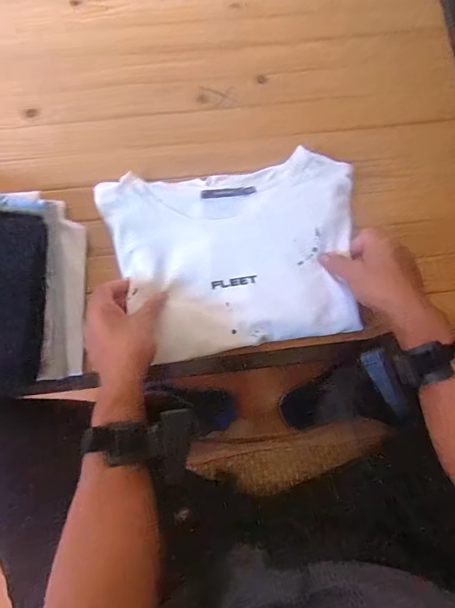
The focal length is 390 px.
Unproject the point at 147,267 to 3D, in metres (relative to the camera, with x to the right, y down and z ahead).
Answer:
(-0.100, -0.046, 0.481)

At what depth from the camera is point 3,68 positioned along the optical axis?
0.55 meters

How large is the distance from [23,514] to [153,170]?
47.3 cm

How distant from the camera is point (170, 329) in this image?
0.47m

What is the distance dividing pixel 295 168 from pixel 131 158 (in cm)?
23.7

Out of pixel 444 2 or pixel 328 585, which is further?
pixel 444 2

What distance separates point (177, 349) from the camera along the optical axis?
0.47 m

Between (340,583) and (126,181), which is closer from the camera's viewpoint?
(340,583)

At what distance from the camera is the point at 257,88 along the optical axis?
0.55 meters

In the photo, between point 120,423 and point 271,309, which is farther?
point 271,309

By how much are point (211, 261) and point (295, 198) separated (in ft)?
0.46

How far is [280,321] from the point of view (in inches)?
18.88

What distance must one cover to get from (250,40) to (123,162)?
25.1cm

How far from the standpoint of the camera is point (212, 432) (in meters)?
0.80

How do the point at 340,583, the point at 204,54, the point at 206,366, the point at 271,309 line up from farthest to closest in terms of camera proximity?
the point at 206,366
the point at 204,54
the point at 271,309
the point at 340,583

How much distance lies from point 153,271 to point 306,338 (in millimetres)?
210

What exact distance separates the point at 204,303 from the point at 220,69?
0.34m

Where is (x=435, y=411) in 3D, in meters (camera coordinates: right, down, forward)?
(0.202, 0.104, 0.374)

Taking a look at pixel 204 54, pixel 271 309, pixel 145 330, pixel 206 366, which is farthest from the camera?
pixel 206 366

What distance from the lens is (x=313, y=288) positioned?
0.49 m

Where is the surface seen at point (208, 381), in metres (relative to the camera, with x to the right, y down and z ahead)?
(-0.040, 0.161, 0.809)

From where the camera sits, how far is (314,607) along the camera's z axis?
283 millimetres

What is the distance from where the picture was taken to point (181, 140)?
22.24 inches
